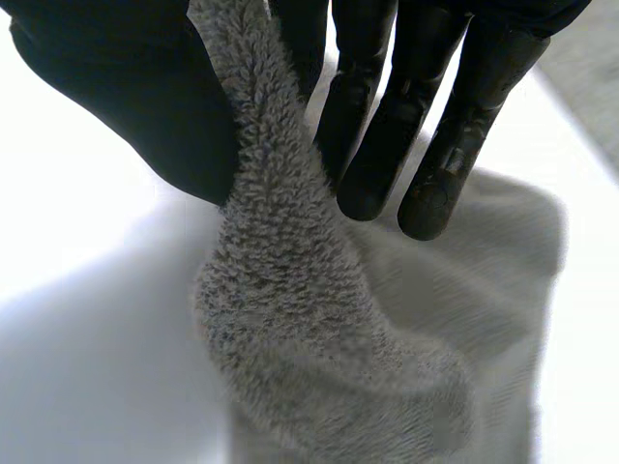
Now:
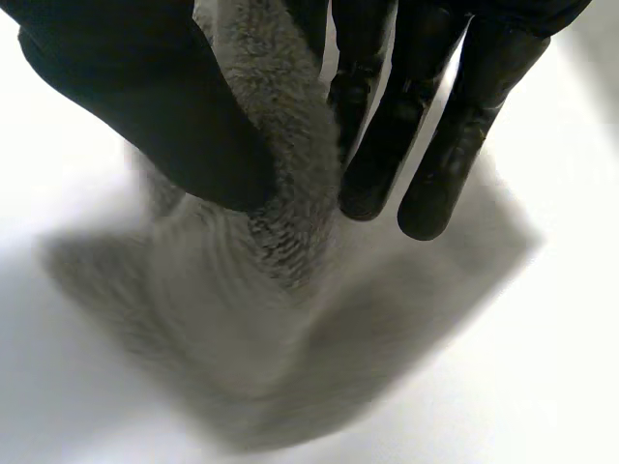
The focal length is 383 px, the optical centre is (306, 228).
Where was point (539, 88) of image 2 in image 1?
[499, 158]
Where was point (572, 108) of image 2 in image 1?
[530, 174]
